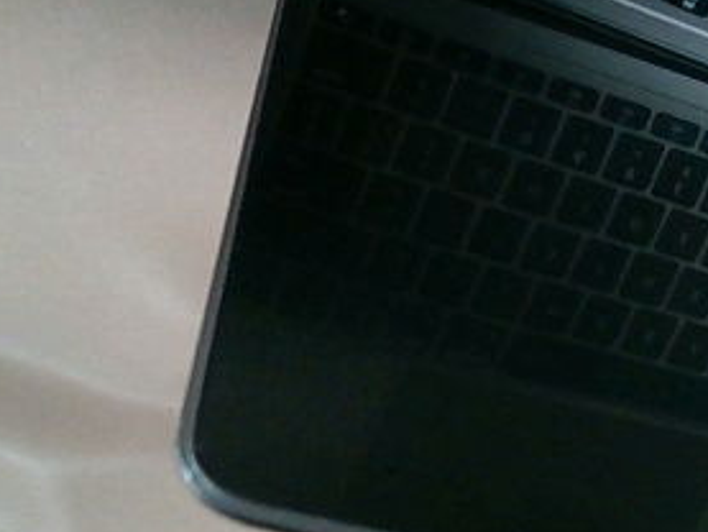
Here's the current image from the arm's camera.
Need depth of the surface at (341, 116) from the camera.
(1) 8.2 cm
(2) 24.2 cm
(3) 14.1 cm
(2) 24.2 cm
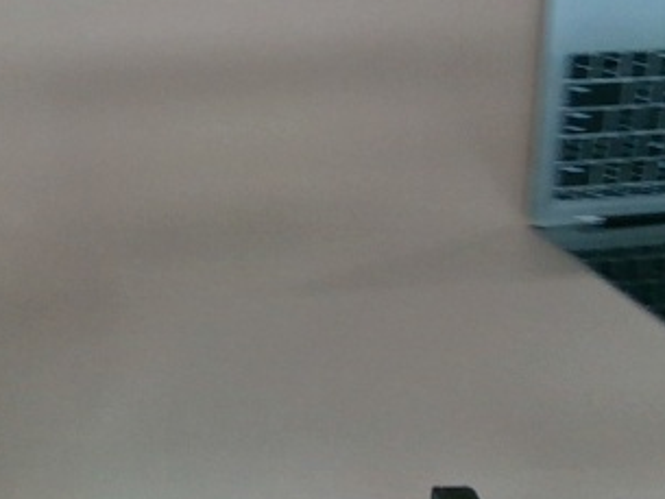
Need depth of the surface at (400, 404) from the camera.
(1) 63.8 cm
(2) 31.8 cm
(1) 63.8 cm
